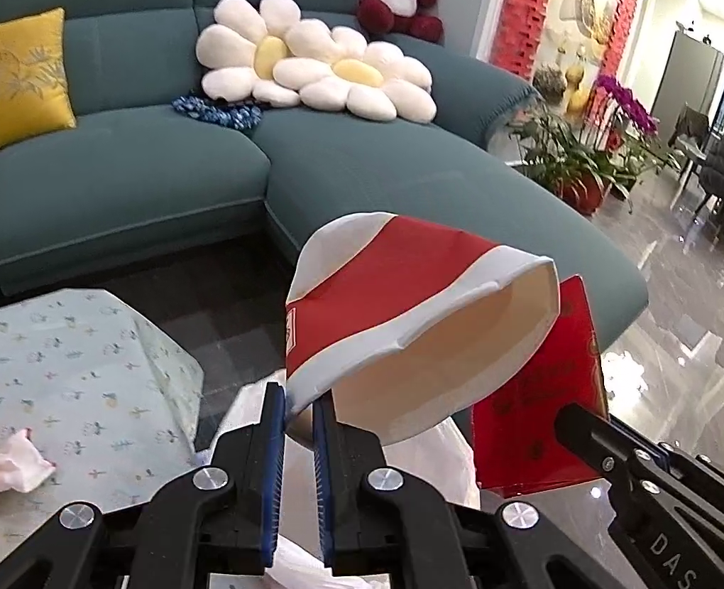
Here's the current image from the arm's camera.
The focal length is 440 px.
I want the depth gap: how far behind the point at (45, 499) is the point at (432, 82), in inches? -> About 44.0 inches.
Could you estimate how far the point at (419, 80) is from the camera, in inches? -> About 52.9 inches.
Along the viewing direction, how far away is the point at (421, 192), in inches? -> About 36.3 inches.
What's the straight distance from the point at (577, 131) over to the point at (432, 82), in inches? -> About 54.6 inches.
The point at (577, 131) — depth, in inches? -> About 89.8 inches.
